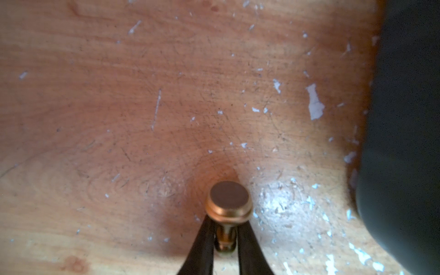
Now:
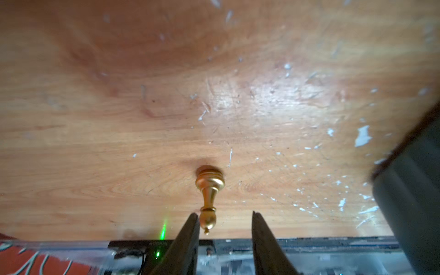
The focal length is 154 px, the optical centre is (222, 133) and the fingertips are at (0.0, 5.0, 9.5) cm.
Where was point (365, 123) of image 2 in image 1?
[311, 80]
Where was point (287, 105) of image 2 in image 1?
[226, 34]
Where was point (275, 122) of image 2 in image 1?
[215, 55]
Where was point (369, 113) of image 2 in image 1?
[311, 65]
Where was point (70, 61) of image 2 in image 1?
out of view
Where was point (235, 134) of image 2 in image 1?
[168, 65]
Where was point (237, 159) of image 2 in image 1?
[166, 114]
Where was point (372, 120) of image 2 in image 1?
[316, 76]
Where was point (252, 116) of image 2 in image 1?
[189, 41]
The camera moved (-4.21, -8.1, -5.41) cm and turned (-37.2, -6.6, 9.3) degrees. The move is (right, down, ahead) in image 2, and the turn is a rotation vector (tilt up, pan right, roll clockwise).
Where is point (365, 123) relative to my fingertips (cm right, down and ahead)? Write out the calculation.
In image 1: (311, 80)
Lens distortion: small
With the camera's turn undone = (311, 80) rotated by (37.2, 6.6, -9.3) degrees = (395, -160)
Disparity in y = -160 - 123 = -283 px
Pixels from centre = -160 - 133 = -293 px
Depth = (focal length * move down - pixels from centre * move ahead) / disparity = (154 * (-8.1) - (-293) * (-5.41)) / (-283) = (-1247.4 - 1585.13) / (-283) = -2832.53 / (-283) = 10.0 cm
Right of the camera = (x - centre x) * depth / focal length = (365 - 222) * 10.0 / 154 = 9.3 cm
Down from the camera = (y - centre y) * depth / focal length = (123 - 133) * 10.0 / 154 = -0.6 cm
From the fingertips = (right, down, depth) - fingertips = (9.3, -0.6, 10.0) - (0.0, 5.0, 9.5) = (9.3, -5.6, 0.5) cm
Is that point where the fingertips would close? no
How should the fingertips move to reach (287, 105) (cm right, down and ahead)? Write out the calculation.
In image 1: (226, 34)
Lens distortion: small
With the camera's turn undone = (226, 34) rotated by (37.2, 6.6, -9.3) degrees = (207, -290)
Disparity in y = -290 - 105 = -395 px
Pixels from centre = -290 - 133 = -423 px
Depth = (focal length * move down - pixels from centre * move ahead) / disparity = (154 * (-8.1) - (-423) * (-5.41)) / (-395) = (-1247.4 - 2288.43) / (-395) = -3535.83 / (-395) = 9.0 cm
Right of the camera = (x - centre x) * depth / focal length = (287 - 222) * 9.0 / 154 = 3.8 cm
Down from the camera = (y - centre y) * depth / focal length = (105 - 133) * 9.0 / 154 = -1.6 cm
From the fingertips = (right, down, depth) - fingertips = (3.8, -1.6, 9.0) - (0.0, 5.0, 9.5) = (3.8, -6.6, -0.5) cm
Is that point where the fingertips would close? no
